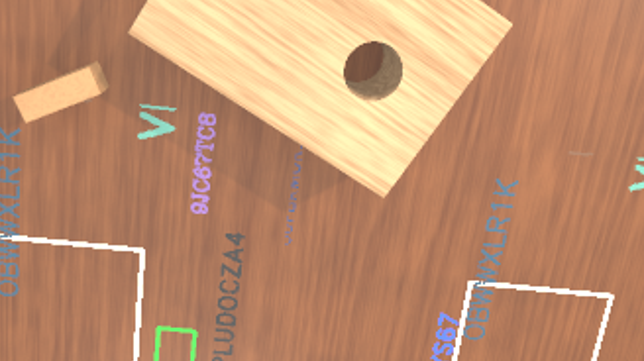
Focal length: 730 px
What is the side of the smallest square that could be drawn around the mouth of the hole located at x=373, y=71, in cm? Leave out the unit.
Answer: 3.6
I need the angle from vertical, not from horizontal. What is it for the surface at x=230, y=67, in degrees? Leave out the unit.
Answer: 90
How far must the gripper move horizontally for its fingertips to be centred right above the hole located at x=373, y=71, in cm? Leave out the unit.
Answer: 7.6
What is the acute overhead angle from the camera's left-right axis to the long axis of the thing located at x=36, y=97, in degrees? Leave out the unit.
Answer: 20
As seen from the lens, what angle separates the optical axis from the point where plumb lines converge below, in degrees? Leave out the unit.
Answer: 18
